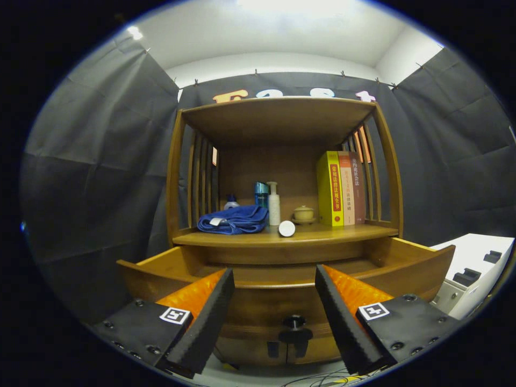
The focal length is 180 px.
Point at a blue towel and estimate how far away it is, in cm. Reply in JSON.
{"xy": [243, 219], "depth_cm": 47.8}
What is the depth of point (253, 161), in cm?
74.9
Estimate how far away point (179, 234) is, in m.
0.407
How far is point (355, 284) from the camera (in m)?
0.103
